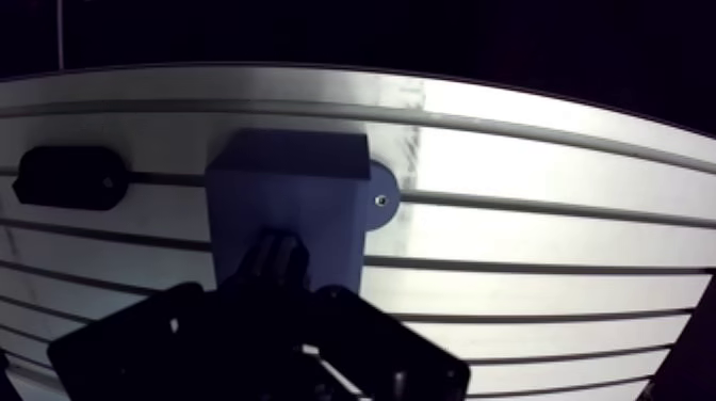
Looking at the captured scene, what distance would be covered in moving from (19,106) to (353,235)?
0.28 m

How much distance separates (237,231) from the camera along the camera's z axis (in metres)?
0.18

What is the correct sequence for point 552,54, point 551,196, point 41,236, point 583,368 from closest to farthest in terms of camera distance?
1. point 551,196
2. point 41,236
3. point 583,368
4. point 552,54

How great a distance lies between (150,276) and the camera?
0.29 m

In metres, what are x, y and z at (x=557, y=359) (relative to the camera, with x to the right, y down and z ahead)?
(0.191, 0.139, 0.329)

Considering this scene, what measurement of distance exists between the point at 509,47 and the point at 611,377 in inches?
29.83

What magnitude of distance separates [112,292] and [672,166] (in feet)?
1.51

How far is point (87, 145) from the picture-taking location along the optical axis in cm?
23.9

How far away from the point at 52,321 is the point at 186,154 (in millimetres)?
260

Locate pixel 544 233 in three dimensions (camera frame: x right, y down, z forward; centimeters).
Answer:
(13.4, 1.5, 26.4)

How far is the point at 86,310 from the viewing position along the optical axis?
0.31 m

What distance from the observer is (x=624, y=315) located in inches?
12.14

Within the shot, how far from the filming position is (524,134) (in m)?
0.24

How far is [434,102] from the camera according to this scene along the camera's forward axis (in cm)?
22.6

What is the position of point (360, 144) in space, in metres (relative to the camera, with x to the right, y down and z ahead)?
(0.004, -0.036, 0.215)

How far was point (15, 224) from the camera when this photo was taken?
0.895ft

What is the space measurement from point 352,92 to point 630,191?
21.1 centimetres

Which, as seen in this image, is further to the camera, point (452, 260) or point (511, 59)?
point (511, 59)

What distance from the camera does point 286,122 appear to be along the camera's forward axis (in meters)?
0.23

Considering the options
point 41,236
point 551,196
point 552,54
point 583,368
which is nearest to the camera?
point 551,196

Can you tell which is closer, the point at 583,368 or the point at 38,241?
the point at 38,241

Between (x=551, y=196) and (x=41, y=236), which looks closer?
(x=551, y=196)

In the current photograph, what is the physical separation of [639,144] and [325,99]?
0.711ft
